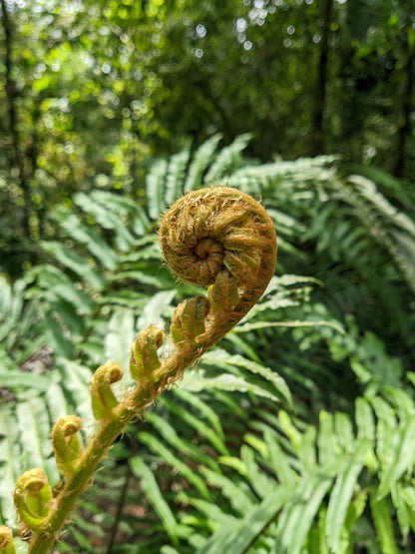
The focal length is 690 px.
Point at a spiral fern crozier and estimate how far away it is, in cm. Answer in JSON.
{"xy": [201, 321], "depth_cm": 23.6}
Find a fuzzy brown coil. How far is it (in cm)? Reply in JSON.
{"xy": [218, 238], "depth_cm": 23.5}
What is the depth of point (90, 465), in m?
0.24
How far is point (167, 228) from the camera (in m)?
0.24
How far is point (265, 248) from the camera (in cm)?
23.3
